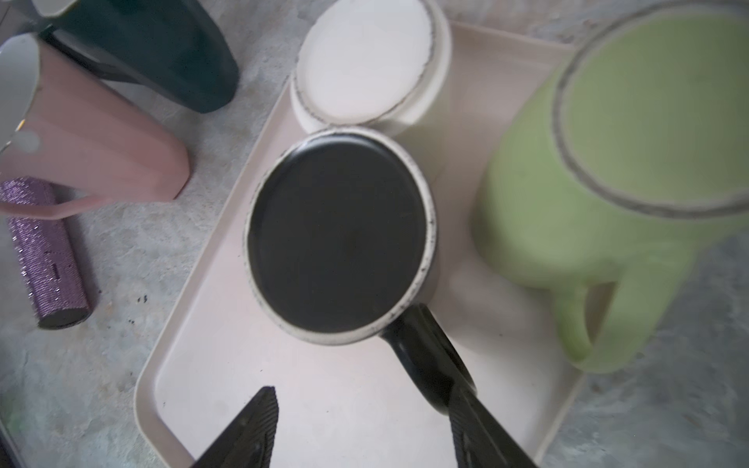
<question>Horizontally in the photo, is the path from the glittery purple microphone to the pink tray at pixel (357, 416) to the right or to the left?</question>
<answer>right</answer>
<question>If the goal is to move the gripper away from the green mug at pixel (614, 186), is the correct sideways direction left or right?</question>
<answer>left</answer>
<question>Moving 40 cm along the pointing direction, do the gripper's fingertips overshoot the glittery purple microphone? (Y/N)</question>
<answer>Y</answer>
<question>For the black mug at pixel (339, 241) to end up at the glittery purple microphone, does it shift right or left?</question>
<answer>left</answer>
